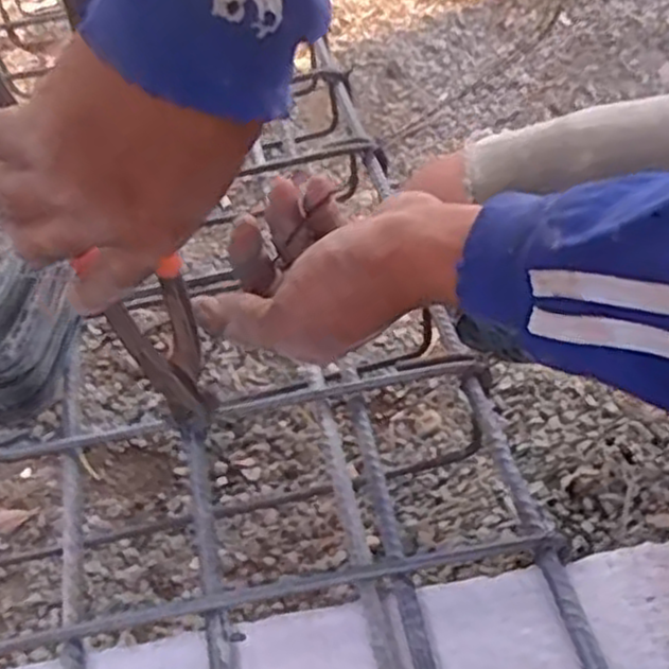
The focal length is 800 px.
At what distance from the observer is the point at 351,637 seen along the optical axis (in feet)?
1.185

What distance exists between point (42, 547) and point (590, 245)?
0.528m

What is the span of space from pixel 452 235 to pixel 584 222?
0.196ft

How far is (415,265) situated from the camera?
1.181ft

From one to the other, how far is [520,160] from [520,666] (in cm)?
31.8

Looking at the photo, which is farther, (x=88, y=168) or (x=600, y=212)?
(x=600, y=212)

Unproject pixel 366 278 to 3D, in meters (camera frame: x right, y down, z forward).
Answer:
(0.014, -0.024, 0.360)

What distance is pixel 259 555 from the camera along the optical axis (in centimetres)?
62.5

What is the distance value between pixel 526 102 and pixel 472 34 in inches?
7.59

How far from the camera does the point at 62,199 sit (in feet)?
1.019

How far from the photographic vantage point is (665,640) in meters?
0.353

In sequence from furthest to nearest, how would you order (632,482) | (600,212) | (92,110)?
(632,482)
(600,212)
(92,110)

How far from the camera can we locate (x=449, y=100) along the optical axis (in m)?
1.075

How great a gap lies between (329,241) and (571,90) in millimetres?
804

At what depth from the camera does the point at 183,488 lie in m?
0.676

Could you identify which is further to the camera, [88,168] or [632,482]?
[632,482]

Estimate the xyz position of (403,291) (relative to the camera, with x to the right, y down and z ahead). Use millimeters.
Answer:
(31, -19, 366)

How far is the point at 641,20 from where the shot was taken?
3.848 ft

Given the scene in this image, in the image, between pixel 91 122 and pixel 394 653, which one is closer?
pixel 91 122

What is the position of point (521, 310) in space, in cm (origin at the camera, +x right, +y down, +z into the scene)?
(7.5, -0.9, 32.6)

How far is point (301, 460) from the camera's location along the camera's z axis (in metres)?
0.690

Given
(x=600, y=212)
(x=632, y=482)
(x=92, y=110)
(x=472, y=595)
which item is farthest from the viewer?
(x=632, y=482)

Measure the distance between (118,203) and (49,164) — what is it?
0.096 ft
